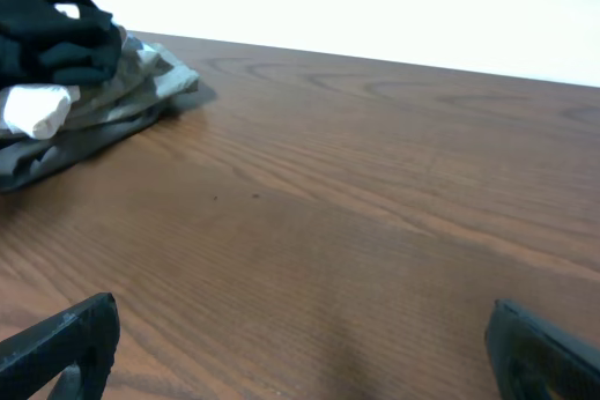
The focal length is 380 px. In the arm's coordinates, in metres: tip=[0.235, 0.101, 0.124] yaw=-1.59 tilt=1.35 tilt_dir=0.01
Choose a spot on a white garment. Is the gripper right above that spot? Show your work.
White garment: at (27, 109)
Where the gripper would land: below the image
Gap right in the image ≈ -0.271 m
Gap up in the image ≈ 0.274 m
Image right, in the arm's axes = (cos(yaw), sin(yaw)) = (cos(-1.59), sin(-1.59)) = (-0.019, -1.000)
Image up, in the arm's axes = (-sin(yaw), cos(yaw)) = (1.000, -0.019)
Move = gap right * image right + gap up * image up = -0.271 * (-0.019, -1.000) + 0.274 * (1.000, -0.019) = (0.279, 0.266) m
New position = tip + move = (0.235, 0.101) + (0.279, 0.266) = (0.514, 0.367) m
Distance to move = sqrt(0.279^2 + 0.266^2) = 0.385 m
Lined up (within 0.02 m)? 0.385 >= 0.02, so no
